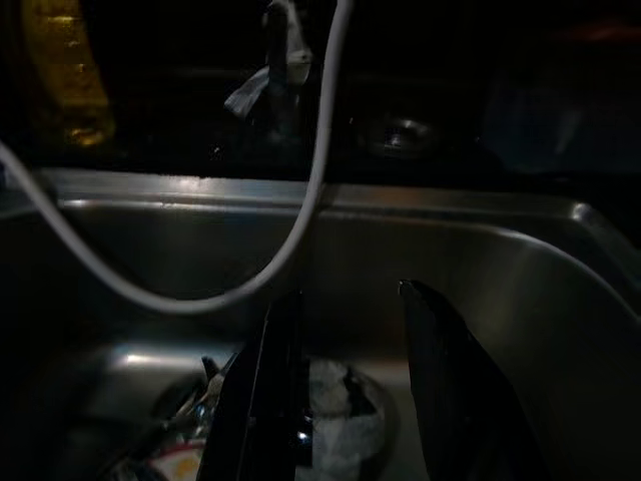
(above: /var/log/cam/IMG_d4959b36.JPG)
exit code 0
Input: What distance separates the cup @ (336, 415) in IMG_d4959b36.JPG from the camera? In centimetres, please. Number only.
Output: 32.2
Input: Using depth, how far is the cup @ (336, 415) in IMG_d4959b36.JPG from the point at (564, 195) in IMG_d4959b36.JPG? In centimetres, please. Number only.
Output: 26.8
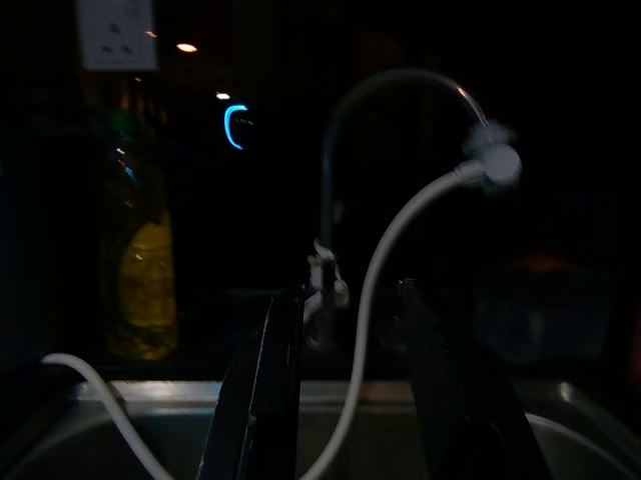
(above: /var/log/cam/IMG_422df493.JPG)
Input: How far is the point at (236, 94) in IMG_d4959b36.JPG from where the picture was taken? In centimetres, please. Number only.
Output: 32.2
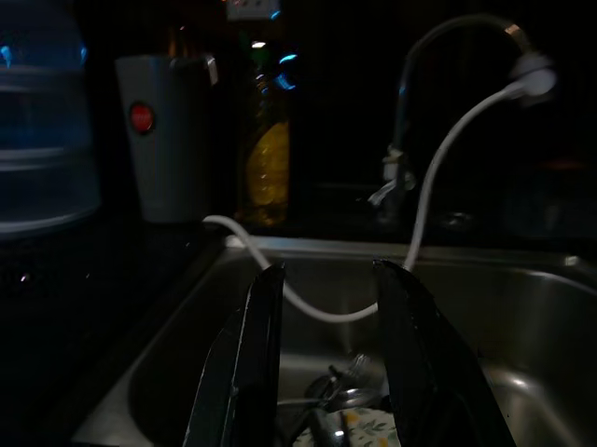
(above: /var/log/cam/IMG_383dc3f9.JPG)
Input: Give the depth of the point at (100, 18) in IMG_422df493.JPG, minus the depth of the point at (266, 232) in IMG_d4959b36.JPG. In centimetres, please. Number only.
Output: 8.5
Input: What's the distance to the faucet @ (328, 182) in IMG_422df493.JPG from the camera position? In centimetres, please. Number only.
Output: 42.8
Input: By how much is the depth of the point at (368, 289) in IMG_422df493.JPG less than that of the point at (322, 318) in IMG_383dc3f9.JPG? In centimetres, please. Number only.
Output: 14.3
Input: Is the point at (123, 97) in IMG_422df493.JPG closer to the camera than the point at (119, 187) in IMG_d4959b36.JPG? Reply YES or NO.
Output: NO
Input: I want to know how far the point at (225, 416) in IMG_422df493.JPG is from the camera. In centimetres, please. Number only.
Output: 6.5
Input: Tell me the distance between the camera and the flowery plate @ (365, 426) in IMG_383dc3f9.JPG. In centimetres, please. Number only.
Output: 46.2
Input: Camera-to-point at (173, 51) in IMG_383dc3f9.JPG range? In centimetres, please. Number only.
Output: 61.4
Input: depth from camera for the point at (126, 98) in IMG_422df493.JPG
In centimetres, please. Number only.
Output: 46.3
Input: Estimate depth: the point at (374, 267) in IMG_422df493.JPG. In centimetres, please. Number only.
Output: 38.5
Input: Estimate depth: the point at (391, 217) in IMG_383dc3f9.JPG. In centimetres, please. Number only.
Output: 59.2
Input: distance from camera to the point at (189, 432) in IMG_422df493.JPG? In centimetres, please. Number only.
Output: 40.4
